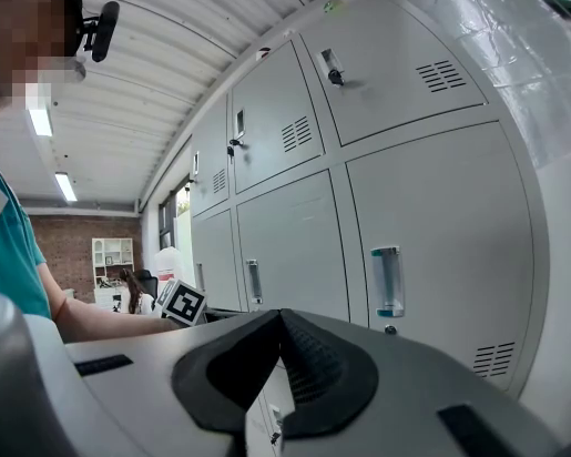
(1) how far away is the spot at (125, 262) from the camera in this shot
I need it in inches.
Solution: Estimated at 112.6 in.
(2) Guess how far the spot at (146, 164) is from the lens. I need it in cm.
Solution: Around 220.5 cm.
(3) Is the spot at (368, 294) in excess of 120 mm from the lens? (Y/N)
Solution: Y
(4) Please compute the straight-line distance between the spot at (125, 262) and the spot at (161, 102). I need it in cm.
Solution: It comes to 348.2 cm.
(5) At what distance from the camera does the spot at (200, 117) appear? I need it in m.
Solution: Looks like 1.492 m.
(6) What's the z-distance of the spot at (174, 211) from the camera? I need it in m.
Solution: I'd estimate 2.775 m.
